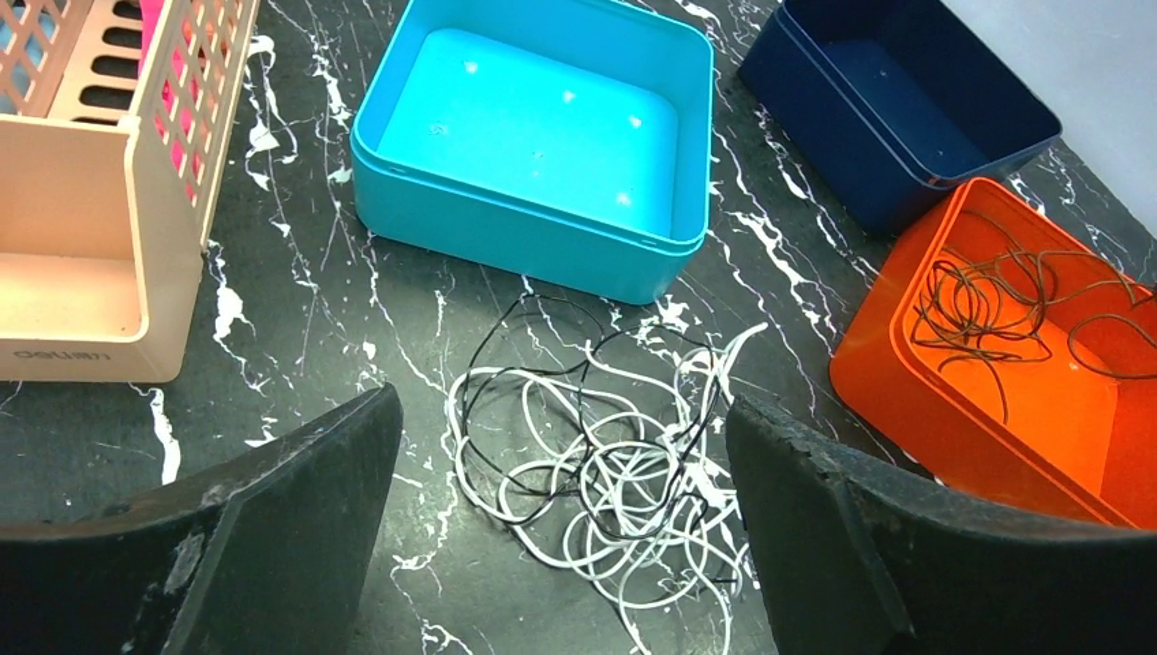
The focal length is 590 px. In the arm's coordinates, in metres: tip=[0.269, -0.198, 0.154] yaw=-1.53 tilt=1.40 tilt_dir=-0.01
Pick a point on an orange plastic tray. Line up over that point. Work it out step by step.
Orange plastic tray: at (1006, 464)
Spot straight below the gripper: (479, 517)
Error right in the image ≈ 0.265 m
Error up in the image ≈ 0.031 m
Image right, in the arm's axes = (cos(yaw), sin(yaw)) = (cos(-1.53), sin(-1.53)) = (0.041, -0.999)
Image up, in the arm's axes = (-sin(yaw), cos(yaw)) = (0.999, 0.041)
Move = error right × image right + error up × image up = 0.265 × (0.041, -0.999) + 0.031 × (0.999, 0.041) = (0.042, -0.263) m
Target = tip + move = (0.269, -0.198) + (0.042, -0.263) = (0.311, -0.461) m
Distance to move = √(0.042² + (-0.263)²) = 0.266 m
Already lined up (within 0.02 m)? 0.266 ≥ 0.02, so no
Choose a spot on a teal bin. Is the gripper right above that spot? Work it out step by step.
Teal bin: at (532, 133)
Spot straight below the gripper: (479, 517)
Error right in the image ≈ 0.015 m
Error up in the image ≈ 0.240 m
Image right, in the arm's axes = (cos(yaw), sin(yaw)) = (cos(-1.53), sin(-1.53)) = (0.041, -0.999)
Image up, in the arm's axes = (-sin(yaw), cos(yaw)) = (0.999, 0.041)
Move = error right × image right + error up × image up = 0.015 × (0.041, -0.999) + 0.240 × (0.999, 0.041) = (0.240, -0.005) m
Target = tip + move = (0.269, -0.198) + (0.240, -0.005) = (0.509, -0.203) m
Distance to move = √(0.240² + (-0.005)²) = 0.240 m
Lined up (within 0.02 m)? 0.240 ≥ 0.02, so no
